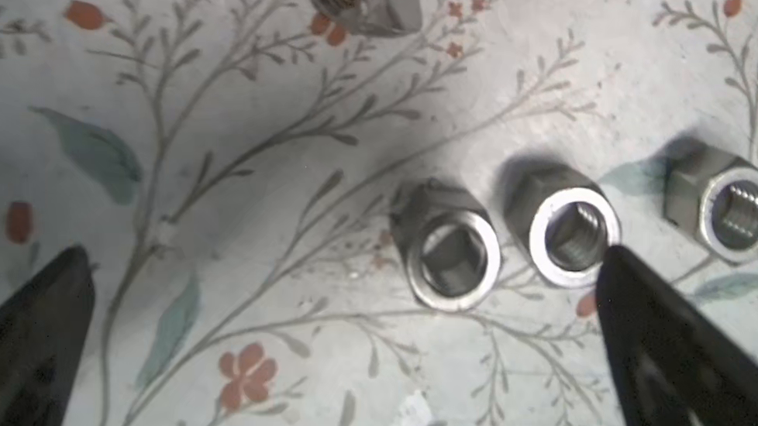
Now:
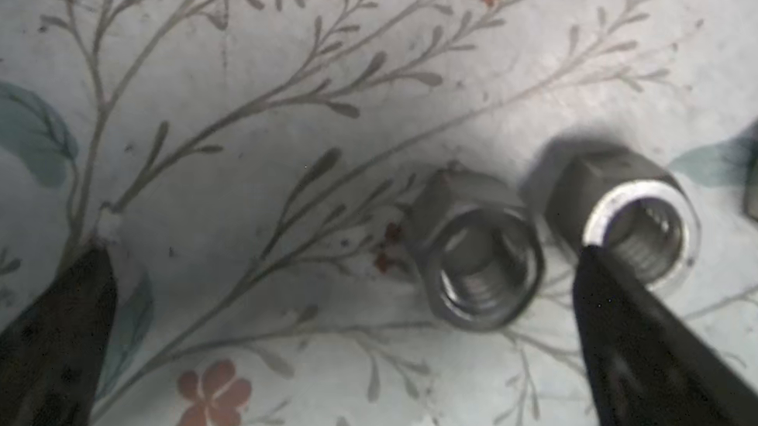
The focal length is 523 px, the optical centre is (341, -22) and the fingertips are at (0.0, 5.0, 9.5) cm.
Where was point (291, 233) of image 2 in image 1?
[306, 238]
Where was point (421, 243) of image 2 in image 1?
[408, 245]
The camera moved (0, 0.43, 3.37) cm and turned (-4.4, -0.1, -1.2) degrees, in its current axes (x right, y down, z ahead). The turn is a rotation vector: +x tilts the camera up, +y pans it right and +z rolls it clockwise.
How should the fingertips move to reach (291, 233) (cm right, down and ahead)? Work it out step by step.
In image 1: (306, 238)
Lens distortion: small, but non-square pixels can throw off triangulation
Estimated depth ≈ 10.2 cm
Right of the camera ≈ -1.0 cm
Down from the camera ≈ 4.7 cm
From the fingertips = (right, down, depth) − fingertips = (-1.0, 4.7, 10.2) − (0.0, 5.0, 9.5) = (-1.0, -0.3, 0.7) cm
Between the fingers? maybe
